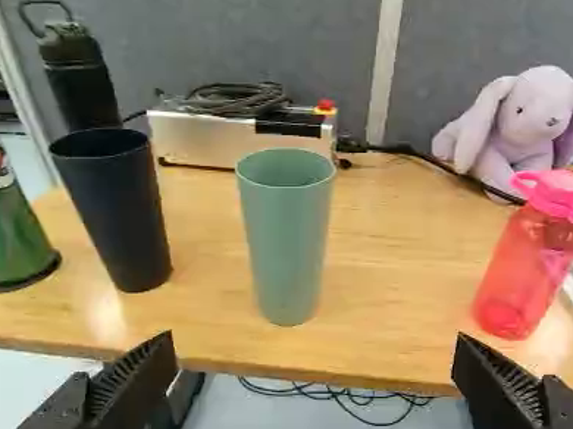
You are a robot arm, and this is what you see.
### Suppose a gust pushed the pink bottle near (532,266) rightward in the camera's view. Would that bring it nearer to the upright green cup near (285,238) side to side?
No

### If the upright green cup near (285,238) should be pushed away from the pink bottle near (532,266), do the fingers go on its right or left side in the camera image?
Right

### Turning the picture 90 degrees clockwise into portrait, which half would hold the black cup near (115,212), the top or bottom?
Top

